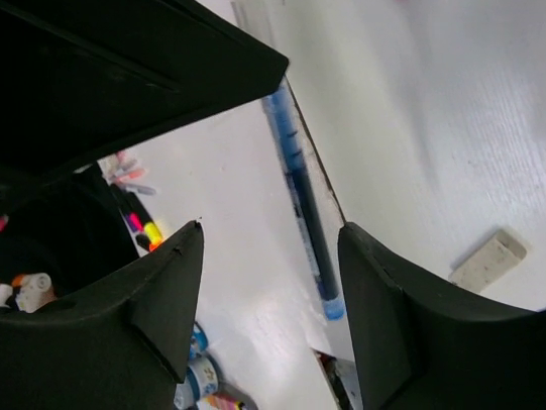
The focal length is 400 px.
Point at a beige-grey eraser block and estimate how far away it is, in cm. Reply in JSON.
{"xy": [503, 252], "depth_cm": 24.4}
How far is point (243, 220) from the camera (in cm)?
47.1
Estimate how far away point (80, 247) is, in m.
0.96
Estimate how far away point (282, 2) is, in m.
0.32
